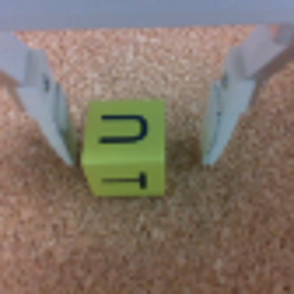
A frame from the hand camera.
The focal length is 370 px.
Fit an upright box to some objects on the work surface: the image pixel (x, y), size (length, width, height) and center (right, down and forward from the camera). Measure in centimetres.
- green letter cube: [124, 141], [3.4, 3.2, 3.5], [-0.9, 0.3, 17.0] cm

